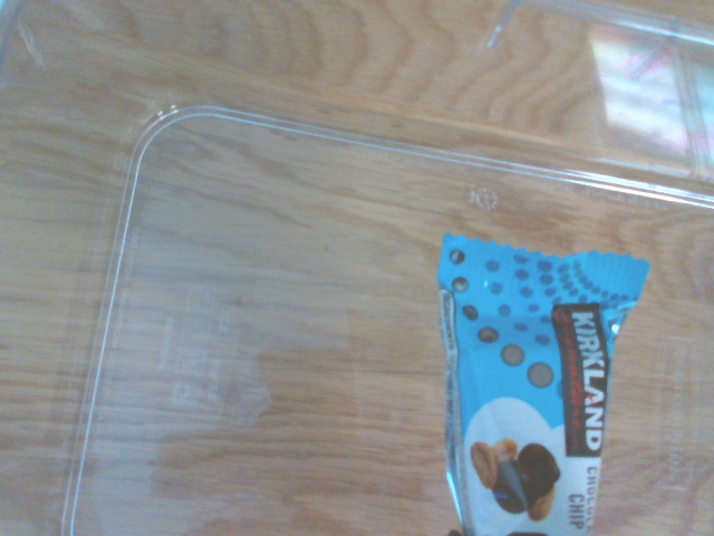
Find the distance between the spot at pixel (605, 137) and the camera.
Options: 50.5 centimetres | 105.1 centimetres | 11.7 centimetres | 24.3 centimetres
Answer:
24.3 centimetres
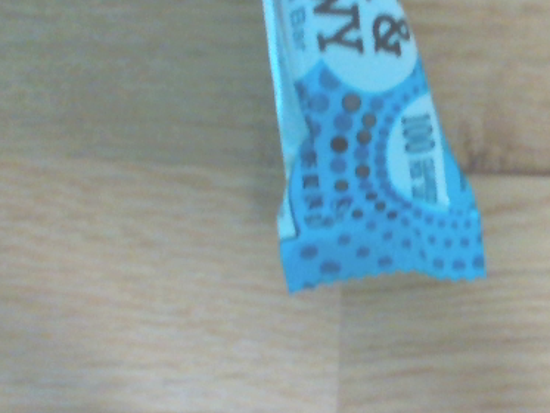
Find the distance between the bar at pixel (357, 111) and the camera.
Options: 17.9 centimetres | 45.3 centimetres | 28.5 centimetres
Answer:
17.9 centimetres
